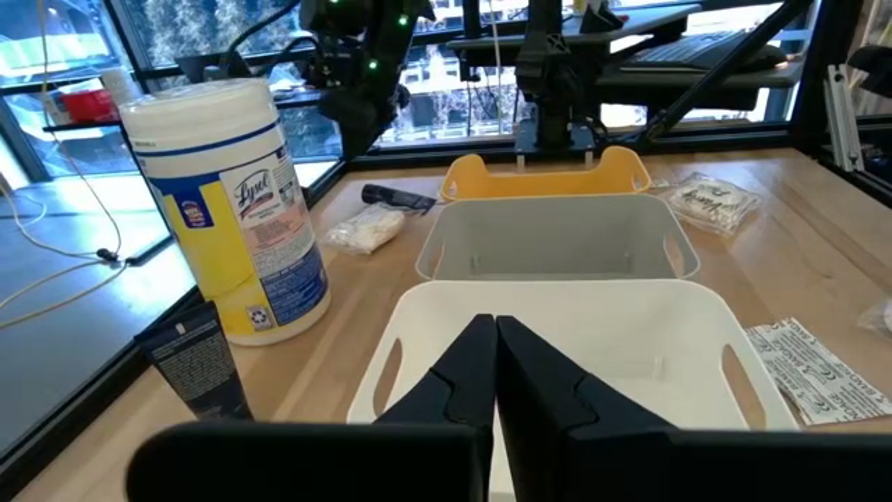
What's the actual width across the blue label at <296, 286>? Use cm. roughly 5.6 cm
